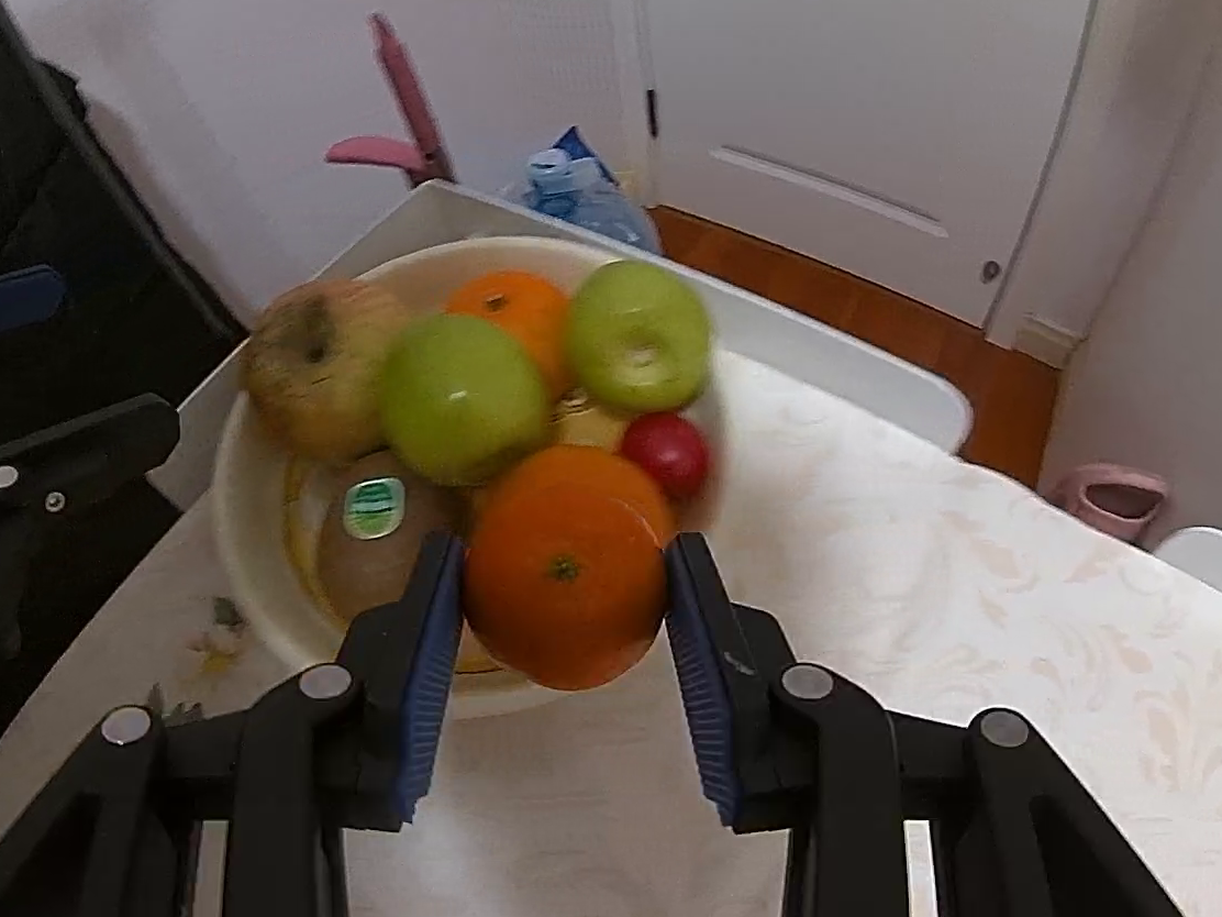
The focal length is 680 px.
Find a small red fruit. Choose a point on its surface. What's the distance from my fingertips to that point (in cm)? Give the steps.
Where the fingertips would meet: at (562, 571), depth ≈ 12.9 cm
Small red fruit: at (664, 445), depth ≈ 22.3 cm
Ahead = object depth - fingertip depth = 22.3 - 12.9 = 9.4 cm
Right of the fingertips ≈ 3.5 cm
Down from the fingertips ≈ -1.6 cm
Total distance = sqrt(ahead^2 + right^2 + down^2) = sqrt(9.4^2 + 3.5^2 + (-1.6)^2) = 10.2 cm
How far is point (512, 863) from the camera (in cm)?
17.3
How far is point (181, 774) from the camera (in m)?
0.061
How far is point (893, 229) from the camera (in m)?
1.109
